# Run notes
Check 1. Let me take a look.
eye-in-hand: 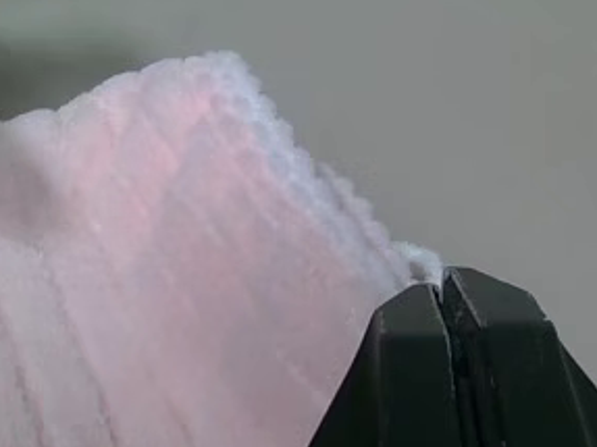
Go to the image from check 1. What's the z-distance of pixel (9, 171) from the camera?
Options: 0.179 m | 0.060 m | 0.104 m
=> 0.179 m
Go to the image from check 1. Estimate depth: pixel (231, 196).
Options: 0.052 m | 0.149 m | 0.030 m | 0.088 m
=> 0.149 m
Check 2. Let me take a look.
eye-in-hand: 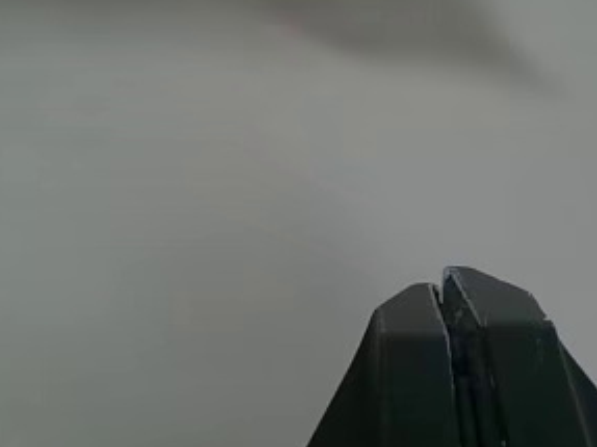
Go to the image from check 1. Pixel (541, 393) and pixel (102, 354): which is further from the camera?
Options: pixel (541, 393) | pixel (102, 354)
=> pixel (102, 354)
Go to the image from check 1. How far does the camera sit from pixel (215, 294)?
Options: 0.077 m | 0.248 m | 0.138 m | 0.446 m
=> 0.138 m
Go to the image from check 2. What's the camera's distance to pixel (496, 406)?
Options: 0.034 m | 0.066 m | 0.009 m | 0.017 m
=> 0.066 m
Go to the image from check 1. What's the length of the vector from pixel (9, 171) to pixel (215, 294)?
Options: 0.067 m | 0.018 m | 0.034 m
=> 0.067 m
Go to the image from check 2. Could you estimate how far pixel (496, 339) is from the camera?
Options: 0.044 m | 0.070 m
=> 0.070 m
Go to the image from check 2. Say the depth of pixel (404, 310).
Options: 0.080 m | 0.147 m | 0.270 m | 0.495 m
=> 0.080 m
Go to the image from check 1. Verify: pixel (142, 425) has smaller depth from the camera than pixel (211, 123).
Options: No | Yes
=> Yes
